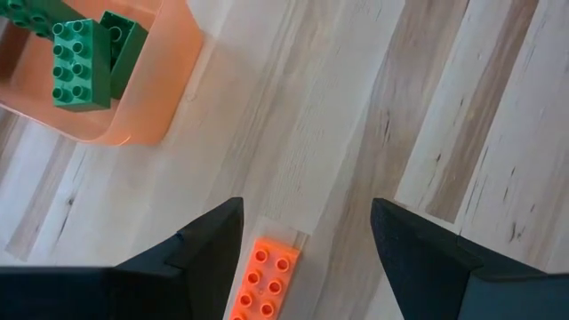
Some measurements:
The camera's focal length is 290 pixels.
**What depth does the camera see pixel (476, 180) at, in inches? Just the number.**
8

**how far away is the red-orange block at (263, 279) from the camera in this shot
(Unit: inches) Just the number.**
8

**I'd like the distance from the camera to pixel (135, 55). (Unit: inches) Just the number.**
9

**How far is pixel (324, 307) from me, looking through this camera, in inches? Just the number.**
8

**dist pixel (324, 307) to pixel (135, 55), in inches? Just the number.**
10

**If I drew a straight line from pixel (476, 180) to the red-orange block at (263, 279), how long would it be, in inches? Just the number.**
6

